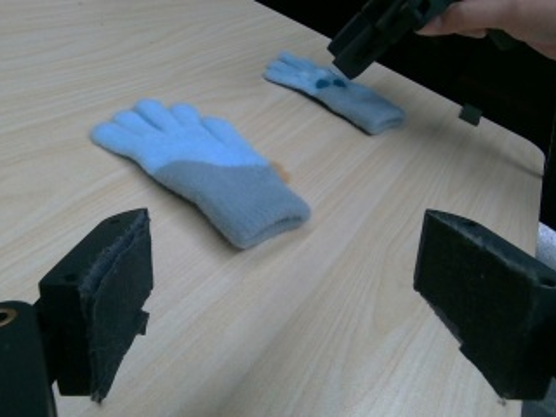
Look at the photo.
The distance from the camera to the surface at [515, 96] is 113.8 cm.
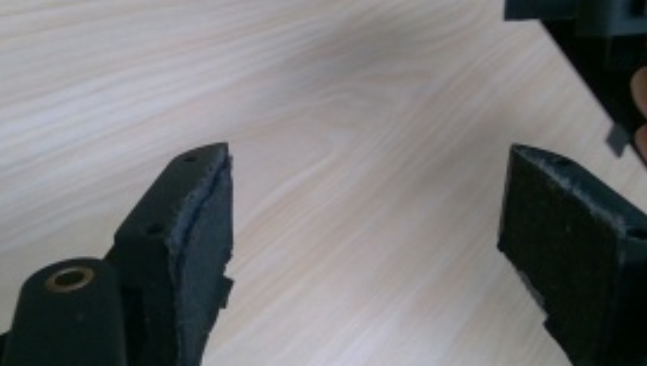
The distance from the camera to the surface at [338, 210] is 27.9 cm.
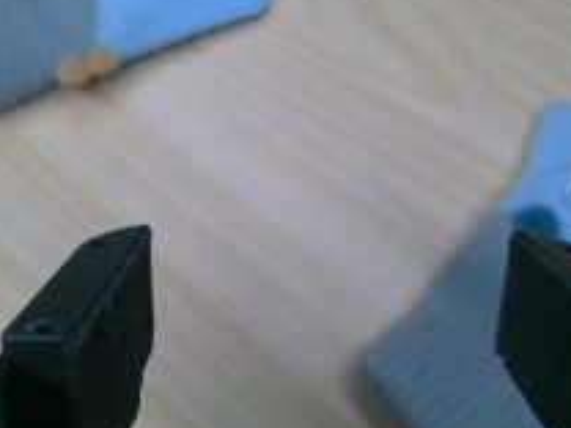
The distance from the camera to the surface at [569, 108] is 19.6 cm.
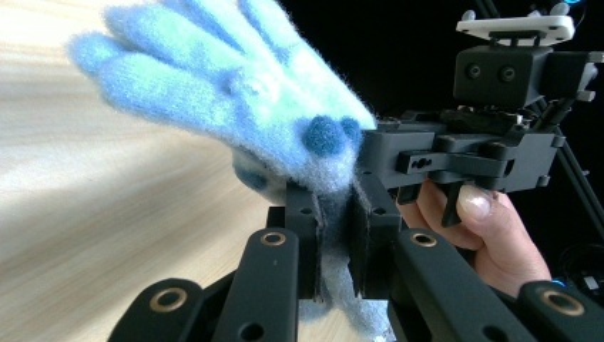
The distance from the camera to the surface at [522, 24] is 16.8 cm.
